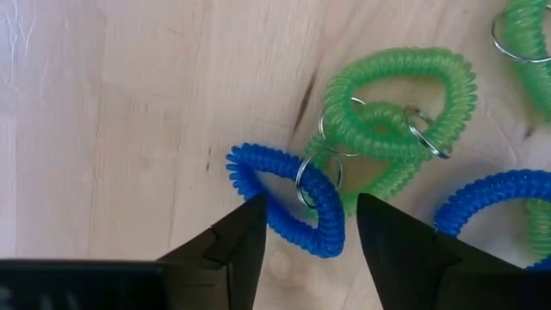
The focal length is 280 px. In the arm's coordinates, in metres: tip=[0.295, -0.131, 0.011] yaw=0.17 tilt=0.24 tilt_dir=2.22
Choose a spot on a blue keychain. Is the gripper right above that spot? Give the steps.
Blue keychain: pixel (284, 200)
Where the gripper would land: (303, 204)
Gap right in the picture ≈ -0.009 m
Gap up in the picture ≈ -0.001 m
Picture right, in the arm's axes = (cos(yaw), sin(yaw)) = (cos(0.17), sin(0.17)) = (0.986, 0.169)
Picture up, in the arm's axes = (-sin(yaw), cos(yaw)) = (-0.169, 0.986)
Move = gap right × picture right + gap up × picture up = -0.009 × (0.986, 0.169) + (-0.001) × (-0.169, 0.986) = (-0.009, -0.003) m
New position = tip + move = (0.295, -0.131) + (-0.009, -0.003) = (0.286, -0.134) m
Distance to move = √((-0.009)² + (-0.003)²) = 0.009 m
Lined up (within 0.02 m)? 0.009 < 0.02, so yes
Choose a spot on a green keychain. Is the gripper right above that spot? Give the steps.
Green keychain: pixel (400, 108)
Where the gripper would land: (303, 204)
Gap right in the picture ≈ 0.036 m
Gap up in the picture ≈ 0.037 m
Picture right, in the arm's axes = (cos(yaw), sin(yaw)) = (cos(0.17), sin(0.17)) = (0.986, 0.169)
Picture up, in the arm's axes = (-sin(yaw), cos(yaw)) = (-0.169, 0.986)
Move = gap right × picture right + gap up × picture up = 0.036 × (0.986, 0.169) + 0.037 × (-0.169, 0.986) = (0.029, 0.043) m
New position = tip + move = (0.295, -0.131) + (0.029, 0.043) = (0.324, -0.088) m
Distance to move = √(0.029² + 0.043²) = 0.052 m
Lined up (within 0.02 m)? 0.052 ≥ 0.02, so no
